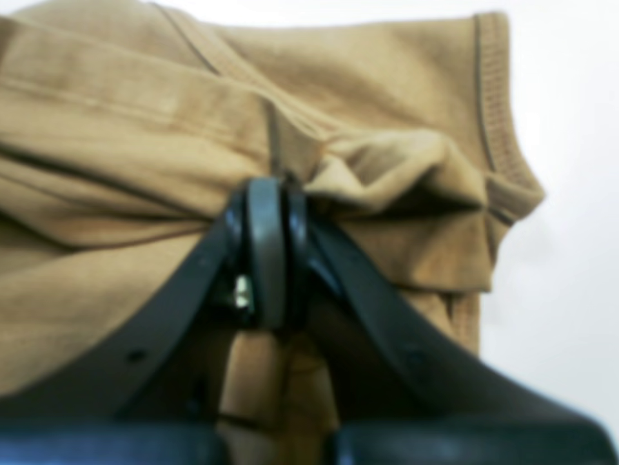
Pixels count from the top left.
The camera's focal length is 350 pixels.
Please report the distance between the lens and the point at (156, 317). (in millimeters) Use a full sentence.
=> Along the camera's viewing axis, the point at (156, 317) is 63 mm out.
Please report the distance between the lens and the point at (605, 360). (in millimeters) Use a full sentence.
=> Along the camera's viewing axis, the point at (605, 360) is 110 mm out.
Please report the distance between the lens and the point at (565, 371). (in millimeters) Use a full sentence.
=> Along the camera's viewing axis, the point at (565, 371) is 110 mm out.
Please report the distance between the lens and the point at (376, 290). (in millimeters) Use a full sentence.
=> Along the camera's viewing axis, the point at (376, 290) is 74 mm out.
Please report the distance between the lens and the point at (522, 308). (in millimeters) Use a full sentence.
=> Along the camera's viewing axis, the point at (522, 308) is 109 mm out.
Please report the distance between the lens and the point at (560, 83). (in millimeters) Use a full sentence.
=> Along the camera's viewing axis, the point at (560, 83) is 114 mm out.
